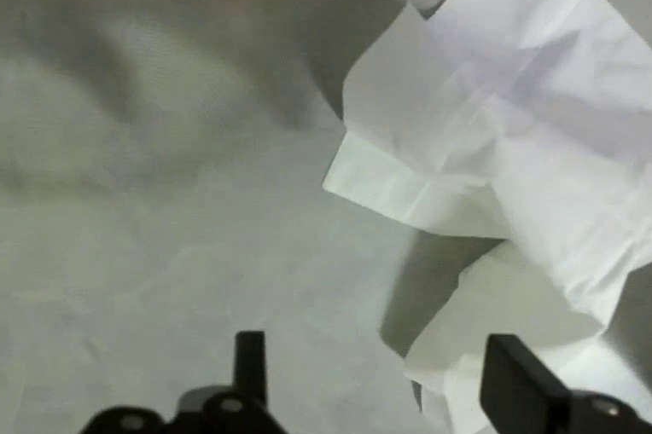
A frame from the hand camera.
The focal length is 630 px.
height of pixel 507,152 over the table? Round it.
5 cm

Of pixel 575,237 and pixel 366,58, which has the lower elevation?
Pixel 366,58

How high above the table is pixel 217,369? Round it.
0 cm

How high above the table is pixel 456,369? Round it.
2 cm

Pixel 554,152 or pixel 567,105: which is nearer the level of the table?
Pixel 567,105

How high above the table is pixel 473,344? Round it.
2 cm

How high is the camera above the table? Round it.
27 cm

